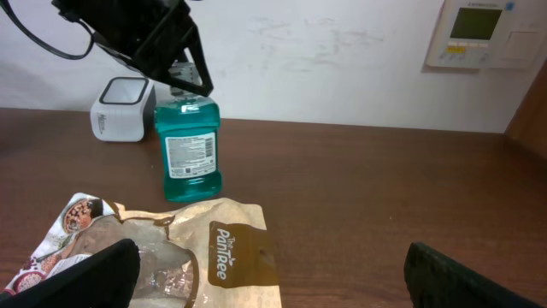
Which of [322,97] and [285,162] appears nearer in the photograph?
[285,162]

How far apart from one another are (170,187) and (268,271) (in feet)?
0.57

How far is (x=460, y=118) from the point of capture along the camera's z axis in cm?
64.4

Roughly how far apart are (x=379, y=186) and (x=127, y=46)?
0.38 metres

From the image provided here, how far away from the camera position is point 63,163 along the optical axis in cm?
43.6

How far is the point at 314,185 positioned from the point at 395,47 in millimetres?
355

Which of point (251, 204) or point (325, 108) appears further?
point (325, 108)

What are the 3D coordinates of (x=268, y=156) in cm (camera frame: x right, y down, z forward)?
(-0.4, 0.7, 49.2)

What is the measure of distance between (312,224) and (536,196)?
379 millimetres

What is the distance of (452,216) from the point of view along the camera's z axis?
14.97 inches

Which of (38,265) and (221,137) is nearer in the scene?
(38,265)

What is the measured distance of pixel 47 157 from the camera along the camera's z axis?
17.63 inches

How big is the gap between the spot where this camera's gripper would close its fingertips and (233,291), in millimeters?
164

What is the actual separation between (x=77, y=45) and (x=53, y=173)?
0.960ft

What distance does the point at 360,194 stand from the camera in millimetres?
410

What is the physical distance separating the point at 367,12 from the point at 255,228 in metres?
0.47

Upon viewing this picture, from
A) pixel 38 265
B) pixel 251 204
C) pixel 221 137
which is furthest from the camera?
pixel 221 137

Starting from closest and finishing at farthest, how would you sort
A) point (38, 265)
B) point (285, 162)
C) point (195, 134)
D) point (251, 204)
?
point (38, 265), point (195, 134), point (251, 204), point (285, 162)

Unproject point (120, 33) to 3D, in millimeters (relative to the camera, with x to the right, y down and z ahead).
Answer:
(-124, -98, 225)

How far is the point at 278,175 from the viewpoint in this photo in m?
0.44

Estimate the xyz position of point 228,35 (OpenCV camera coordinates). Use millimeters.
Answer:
(-84, -234, 550)

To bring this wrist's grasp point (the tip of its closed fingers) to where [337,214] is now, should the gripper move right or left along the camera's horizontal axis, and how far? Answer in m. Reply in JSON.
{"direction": "right", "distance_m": 0.088}

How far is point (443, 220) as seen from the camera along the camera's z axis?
37.0cm

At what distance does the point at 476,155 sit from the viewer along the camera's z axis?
547mm

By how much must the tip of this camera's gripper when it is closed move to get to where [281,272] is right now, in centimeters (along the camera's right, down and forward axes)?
(1.1, 8.8, 19.1)

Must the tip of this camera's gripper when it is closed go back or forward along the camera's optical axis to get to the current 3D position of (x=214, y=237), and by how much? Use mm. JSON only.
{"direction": "forward", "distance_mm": 189}

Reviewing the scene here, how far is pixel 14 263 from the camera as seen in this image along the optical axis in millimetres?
276
